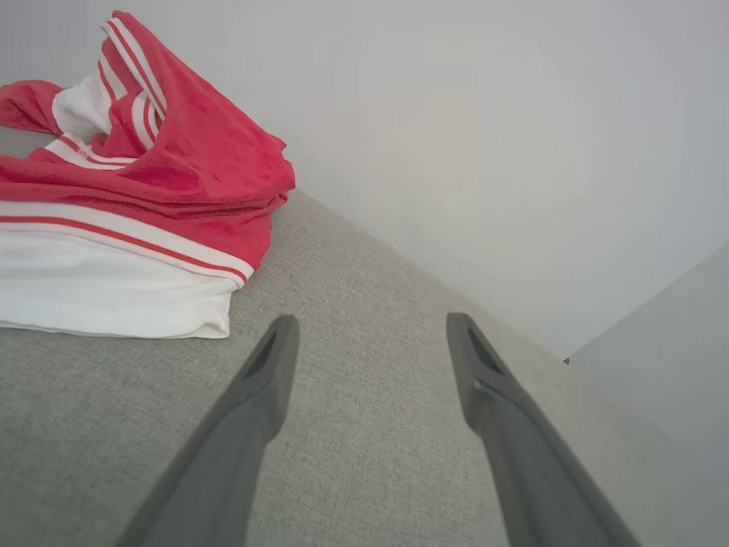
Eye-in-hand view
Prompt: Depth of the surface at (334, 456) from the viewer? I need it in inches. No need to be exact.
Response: 8 inches

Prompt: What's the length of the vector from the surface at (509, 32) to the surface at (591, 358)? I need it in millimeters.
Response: 673 millimeters

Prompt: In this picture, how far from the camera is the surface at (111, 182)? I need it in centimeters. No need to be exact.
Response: 20 centimeters

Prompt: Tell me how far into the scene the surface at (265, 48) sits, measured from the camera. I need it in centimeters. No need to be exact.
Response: 55 centimeters

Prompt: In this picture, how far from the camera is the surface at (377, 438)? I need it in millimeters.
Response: 232 millimeters

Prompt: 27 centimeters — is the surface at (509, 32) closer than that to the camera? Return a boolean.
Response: false

